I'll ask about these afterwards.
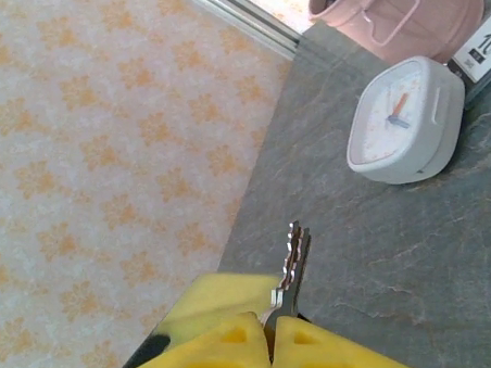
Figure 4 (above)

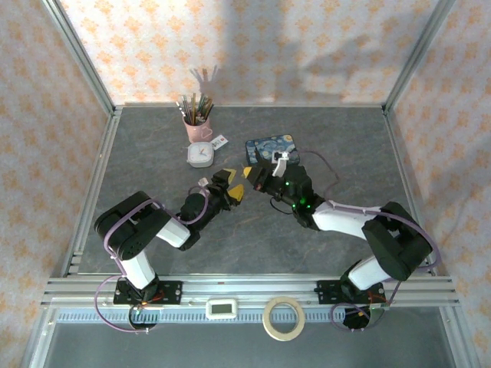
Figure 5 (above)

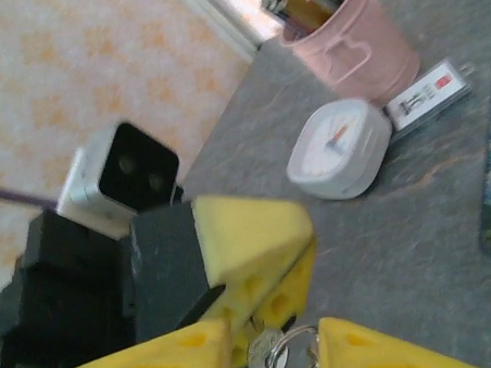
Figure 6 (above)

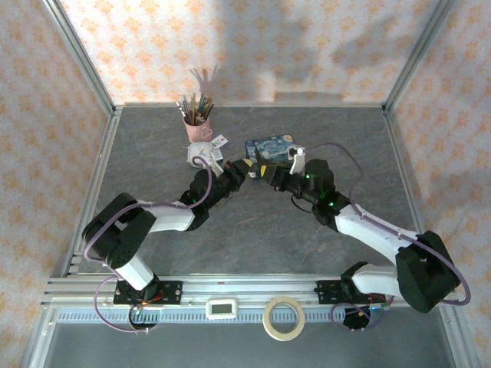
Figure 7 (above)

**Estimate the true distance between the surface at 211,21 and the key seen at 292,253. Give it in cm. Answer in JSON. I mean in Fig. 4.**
{"value_cm": 71.4}

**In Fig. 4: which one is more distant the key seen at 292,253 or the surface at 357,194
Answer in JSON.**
{"value": "surface at 357,194"}

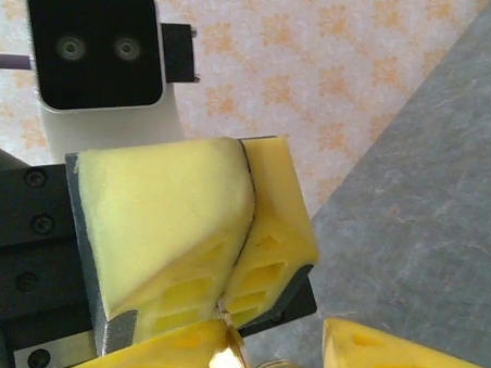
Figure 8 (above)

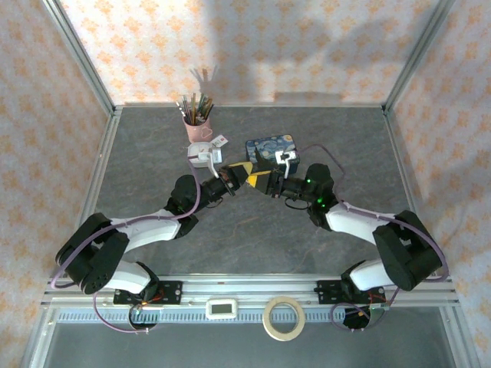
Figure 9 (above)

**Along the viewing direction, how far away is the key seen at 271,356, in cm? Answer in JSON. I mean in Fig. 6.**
{"value_cm": 14.9}

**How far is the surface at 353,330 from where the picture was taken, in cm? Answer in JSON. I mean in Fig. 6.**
{"value_cm": 8.3}

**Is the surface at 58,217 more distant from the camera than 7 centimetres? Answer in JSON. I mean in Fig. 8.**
{"value": true}

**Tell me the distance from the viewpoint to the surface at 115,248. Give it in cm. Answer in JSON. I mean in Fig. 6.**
{"value_cm": 17.6}

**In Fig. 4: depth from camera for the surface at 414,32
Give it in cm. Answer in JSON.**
{"value_cm": 32.5}

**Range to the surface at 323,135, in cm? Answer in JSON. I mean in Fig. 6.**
{"value_cm": 42.0}

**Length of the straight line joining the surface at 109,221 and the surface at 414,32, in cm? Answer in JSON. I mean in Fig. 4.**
{"value_cm": 51.0}

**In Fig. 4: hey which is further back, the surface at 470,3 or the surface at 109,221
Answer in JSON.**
{"value": "surface at 109,221"}

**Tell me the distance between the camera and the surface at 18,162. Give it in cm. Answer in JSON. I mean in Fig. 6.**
{"value_cm": 65.5}

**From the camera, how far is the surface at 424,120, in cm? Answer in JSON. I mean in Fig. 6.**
{"value_cm": 36.8}

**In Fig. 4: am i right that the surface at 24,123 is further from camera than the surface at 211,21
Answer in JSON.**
{"value": false}

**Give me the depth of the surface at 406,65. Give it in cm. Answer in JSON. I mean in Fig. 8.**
{"value_cm": 70.3}

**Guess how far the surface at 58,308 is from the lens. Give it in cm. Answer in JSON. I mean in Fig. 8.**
{"value_cm": 13.1}

